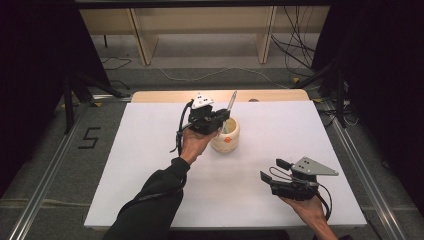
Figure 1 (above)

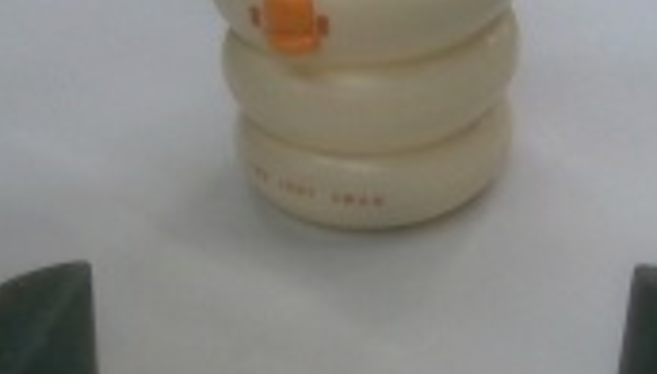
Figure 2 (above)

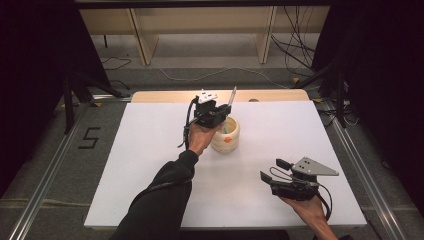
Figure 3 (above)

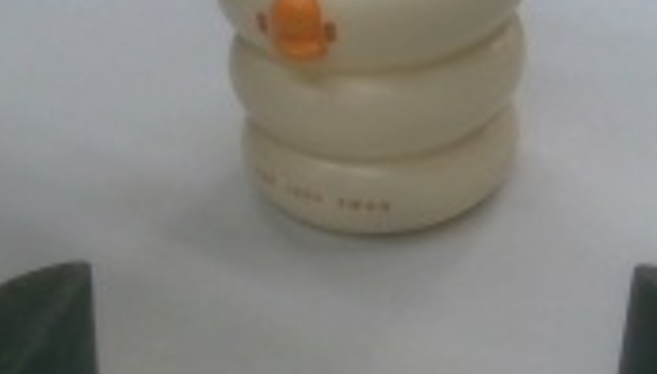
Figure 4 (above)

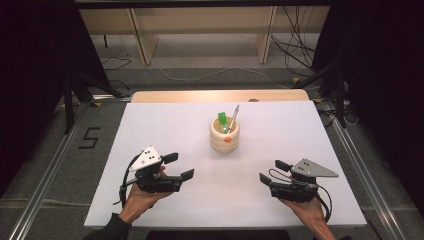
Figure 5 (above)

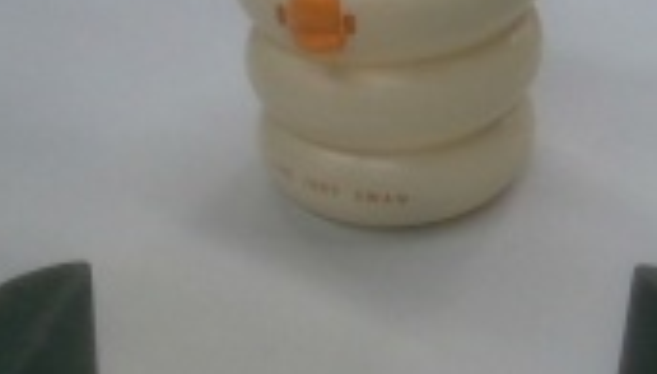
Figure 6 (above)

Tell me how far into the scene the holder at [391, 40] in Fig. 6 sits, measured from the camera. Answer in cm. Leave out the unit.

24.8

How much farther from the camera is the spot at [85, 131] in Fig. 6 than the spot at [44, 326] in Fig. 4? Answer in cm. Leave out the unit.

28.8

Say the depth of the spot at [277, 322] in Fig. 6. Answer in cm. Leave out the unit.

26.5

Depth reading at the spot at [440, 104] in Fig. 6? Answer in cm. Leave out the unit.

26.4

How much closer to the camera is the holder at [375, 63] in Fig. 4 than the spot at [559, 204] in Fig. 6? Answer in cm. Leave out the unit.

5.3

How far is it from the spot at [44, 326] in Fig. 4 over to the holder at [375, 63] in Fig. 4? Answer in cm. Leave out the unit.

18.2

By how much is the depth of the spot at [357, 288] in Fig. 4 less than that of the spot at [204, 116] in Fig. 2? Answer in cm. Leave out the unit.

9.1

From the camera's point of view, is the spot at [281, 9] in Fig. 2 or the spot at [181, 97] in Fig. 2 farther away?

spot at [181, 97] in Fig. 2

